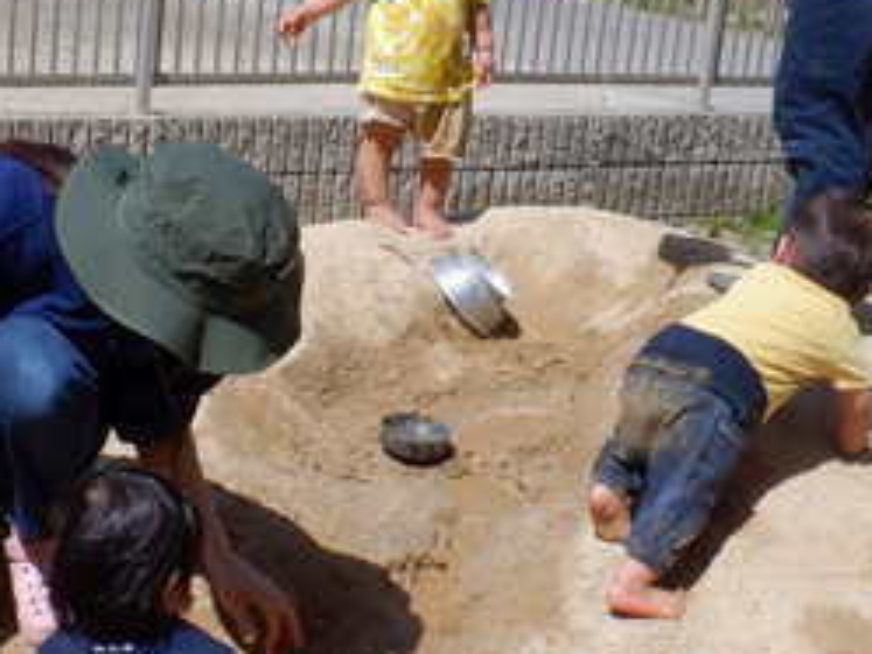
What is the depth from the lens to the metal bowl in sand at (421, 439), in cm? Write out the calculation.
Edge pixels: (379, 440), (453, 441)
Real size across the view ≈ 21.6 cm
Apparent size = √((453 − 379)² + (441 − 440)²) = 74 px
Focal length ≈ 1780 px
Depth = focal length × real size ÷ apparent size = 1780 × 21.6 ÷ 74 = 519.6 cm
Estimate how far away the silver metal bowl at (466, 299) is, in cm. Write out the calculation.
Edge pixels: (444, 253), (495, 333)
Real size across the view ≈ 32.1 cm
Apparent size = √((495 − 444)² + (333 − 253)²) = 95 px
Depth = focal length × real size ÷ apparent size = 1780 × 32.1 ÷ 95 = 601.5 cm
